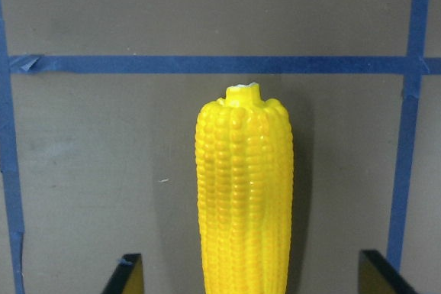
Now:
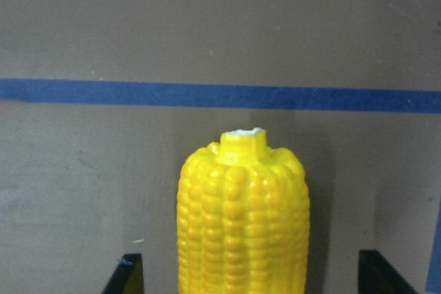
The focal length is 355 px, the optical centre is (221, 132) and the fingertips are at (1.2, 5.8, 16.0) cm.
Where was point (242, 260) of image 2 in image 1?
[244, 173]
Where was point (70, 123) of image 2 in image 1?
[111, 88]
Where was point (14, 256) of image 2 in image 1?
[68, 195]
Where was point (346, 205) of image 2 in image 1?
[324, 147]
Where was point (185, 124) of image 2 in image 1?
[198, 87]
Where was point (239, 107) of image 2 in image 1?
[239, 72]
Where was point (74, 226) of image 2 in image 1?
[114, 169]
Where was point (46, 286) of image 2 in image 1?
[93, 219]
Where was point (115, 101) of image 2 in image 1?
[145, 71]
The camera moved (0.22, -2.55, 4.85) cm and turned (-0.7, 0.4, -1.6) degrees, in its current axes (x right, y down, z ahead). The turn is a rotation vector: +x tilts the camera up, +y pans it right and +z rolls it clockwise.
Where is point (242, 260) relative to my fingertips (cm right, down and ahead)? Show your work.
In image 1: (244, 173)
Lens distortion: small
Without the rotation = (244, 173) rotated by (0.7, -0.4, 1.6) degrees = (240, 169)
Disparity in y = 169 - 260 = -91 px
Pixels from centre = 169 - 132 = 37 px
Depth = (focal length * move down - pixels from centre * move ahead) / disparity = (355 * (-2.55) - 37 * 4.85) / (-91) = (-905.25 - 179.45) / (-91) = -1084.7 / (-91) = 11.9 cm
Right of the camera = (x - centre x) * depth / focal length = (242 - 221) * 11.9 / 355 = 0.7 cm
Down from the camera = (y - centre y) * depth / focal length = (260 - 132) * 11.9 / 355 = 4.3 cm
From the fingertips = (right, down, depth) - fingertips = (0.7, 4.3, 11.9) - (1.2, 5.8, 16.0) = (-0.5, -1.5, -4.1) cm
If I closed now, would that point be between the fingertips? no
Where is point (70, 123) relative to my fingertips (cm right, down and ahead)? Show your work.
In image 1: (111, 88)
Lens distortion: small
Without the rotation = (111, 88) rotated by (0.7, -0.4, 1.6) degrees = (109, 80)
Disparity in y = 80 - 123 = -43 px
Pixels from centre = 80 - 132 = -52 px
Depth = (focal length * move down - pixels from centre * move ahead) / disparity = (355 * (-2.55) - (-52) * 4.85) / (-43) = (-905.25 - (-252.2)) / (-43) = -653.05 / (-43) = 15.2 cm
Right of the camera = (x - centre x) * depth / focal length = (70 - 221) * 15.2 / 355 = -6.5 cm
Down from the camera = (y - centre y) * depth / focal length = (123 - 132) * 15.2 / 355 = -0.4 cm
From the fingertips = (right, down, depth) - fingertips = (-6.5, -0.4, 15.2) - (1.2, 5.8, 16.0) = (-7.7, -6.2, -0.8) cm
If I closed now, would that point be between the fingertips? no
